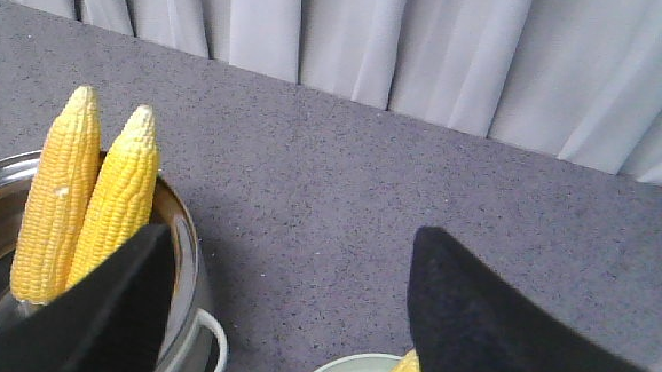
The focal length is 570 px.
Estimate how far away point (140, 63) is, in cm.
77.5
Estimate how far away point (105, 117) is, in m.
0.70
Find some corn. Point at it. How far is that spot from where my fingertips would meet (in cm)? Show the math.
Where the fingertips would meet: at (295, 267), depth: about 12.0 cm
Corn: at (62, 184), depth: about 44.2 cm
Forward = object depth - fingertip depth = 44.2 - 12.0 = 32.2 cm
Right of the fingertips: about -18.0 cm
Down from the fingertips: about 1.5 cm
Total distance = sqrt(forward^2 + right^2 + down^2) = sqrt(32.2^2 + (-18.0)^2 + 1.5^2) = 36.9 cm
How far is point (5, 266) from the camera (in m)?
0.50
